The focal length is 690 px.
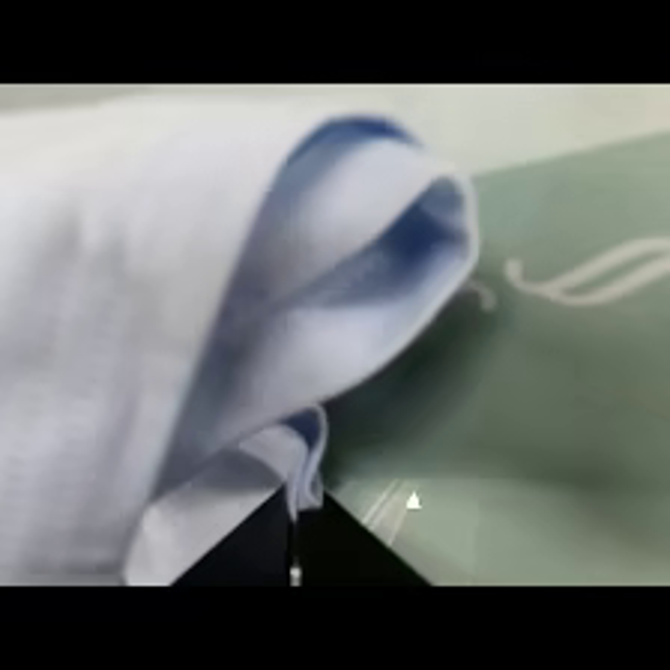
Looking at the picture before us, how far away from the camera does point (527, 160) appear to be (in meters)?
0.12

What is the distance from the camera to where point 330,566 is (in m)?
0.14

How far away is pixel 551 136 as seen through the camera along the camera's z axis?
117mm

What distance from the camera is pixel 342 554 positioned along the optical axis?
14.5 cm

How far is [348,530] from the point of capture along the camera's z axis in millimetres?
159

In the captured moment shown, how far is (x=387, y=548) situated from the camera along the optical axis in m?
0.15
